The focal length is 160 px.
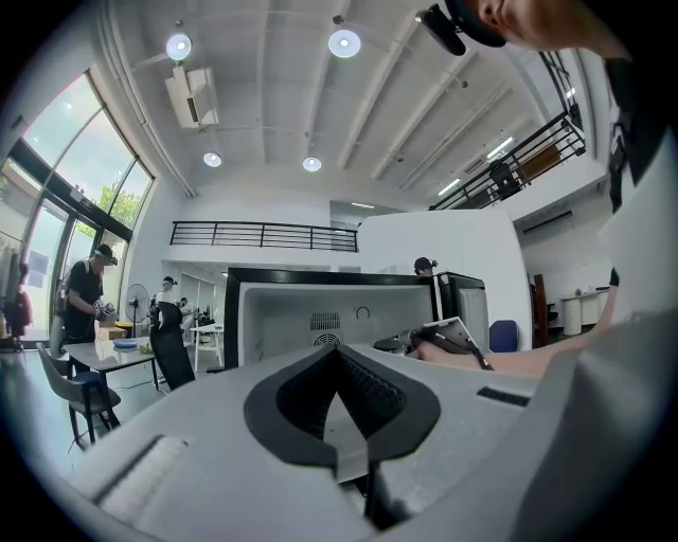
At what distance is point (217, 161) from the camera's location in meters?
3.086

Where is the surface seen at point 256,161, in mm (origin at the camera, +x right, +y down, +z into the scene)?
(-2585, -3411, 4181)

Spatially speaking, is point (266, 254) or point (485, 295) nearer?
point (485, 295)

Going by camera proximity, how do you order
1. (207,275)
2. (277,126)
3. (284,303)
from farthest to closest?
(207,275) > (277,126) > (284,303)

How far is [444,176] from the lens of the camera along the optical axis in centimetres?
508.3

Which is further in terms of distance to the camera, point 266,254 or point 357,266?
point 357,266

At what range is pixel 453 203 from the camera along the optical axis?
10.972ft

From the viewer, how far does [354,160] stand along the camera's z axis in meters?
4.808

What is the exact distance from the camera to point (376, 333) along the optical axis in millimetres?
484

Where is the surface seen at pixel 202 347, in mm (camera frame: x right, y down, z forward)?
(-2353, 1374, 2110)

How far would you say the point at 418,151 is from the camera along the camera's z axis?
169.36 inches

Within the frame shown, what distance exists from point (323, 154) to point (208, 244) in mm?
4350

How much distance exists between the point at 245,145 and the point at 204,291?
4.524m

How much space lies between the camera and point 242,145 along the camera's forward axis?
11.479 ft

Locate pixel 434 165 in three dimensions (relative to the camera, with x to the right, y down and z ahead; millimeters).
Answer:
(3507, -3772, 4714)

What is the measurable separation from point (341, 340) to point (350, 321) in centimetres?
6.2

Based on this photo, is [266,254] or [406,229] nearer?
[406,229]

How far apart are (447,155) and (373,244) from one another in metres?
4.412

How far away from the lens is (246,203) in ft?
13.565

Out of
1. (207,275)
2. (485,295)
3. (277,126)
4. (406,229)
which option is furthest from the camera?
(207,275)

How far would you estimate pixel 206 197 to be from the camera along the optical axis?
12.256 ft

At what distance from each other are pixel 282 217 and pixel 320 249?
147.5 centimetres

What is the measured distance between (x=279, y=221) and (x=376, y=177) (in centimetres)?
389.4
